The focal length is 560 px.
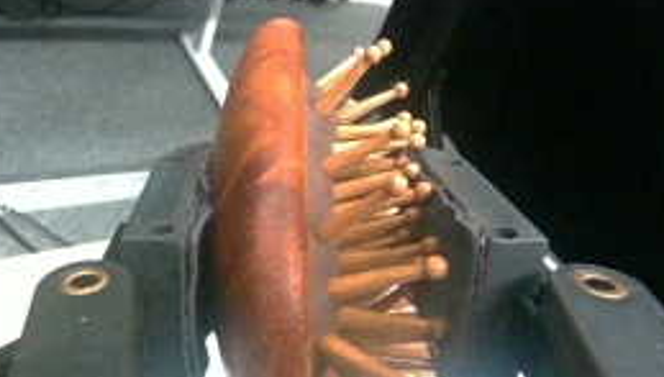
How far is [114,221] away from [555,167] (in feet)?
3.283

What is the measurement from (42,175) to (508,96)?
112.2 cm

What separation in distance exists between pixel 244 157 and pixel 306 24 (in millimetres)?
2276

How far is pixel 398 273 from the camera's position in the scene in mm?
90

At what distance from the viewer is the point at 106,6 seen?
1831mm

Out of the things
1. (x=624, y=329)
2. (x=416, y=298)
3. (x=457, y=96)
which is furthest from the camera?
(x=457, y=96)

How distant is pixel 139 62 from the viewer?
5.473ft

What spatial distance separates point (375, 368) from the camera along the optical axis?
0.083 metres

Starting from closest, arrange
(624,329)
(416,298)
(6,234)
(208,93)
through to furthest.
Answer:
(624,329) → (416,298) → (6,234) → (208,93)

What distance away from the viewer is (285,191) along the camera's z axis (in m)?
0.080

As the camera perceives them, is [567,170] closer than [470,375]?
No

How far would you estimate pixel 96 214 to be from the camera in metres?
1.193

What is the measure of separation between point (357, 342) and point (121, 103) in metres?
1.547

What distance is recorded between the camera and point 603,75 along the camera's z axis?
1218 millimetres

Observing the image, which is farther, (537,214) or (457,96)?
(457,96)

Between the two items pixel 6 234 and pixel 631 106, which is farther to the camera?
pixel 631 106

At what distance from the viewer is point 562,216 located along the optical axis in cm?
132.7

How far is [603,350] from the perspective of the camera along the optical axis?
0.065 metres

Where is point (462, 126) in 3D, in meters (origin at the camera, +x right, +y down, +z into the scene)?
(0.339, -0.164, 1.529)

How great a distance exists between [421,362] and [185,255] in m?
0.040

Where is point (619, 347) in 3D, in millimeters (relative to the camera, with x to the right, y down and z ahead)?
(31, 17, 66)

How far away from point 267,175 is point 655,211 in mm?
1262

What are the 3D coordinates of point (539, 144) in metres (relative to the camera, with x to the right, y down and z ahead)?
(0.472, -0.102, 1.355)
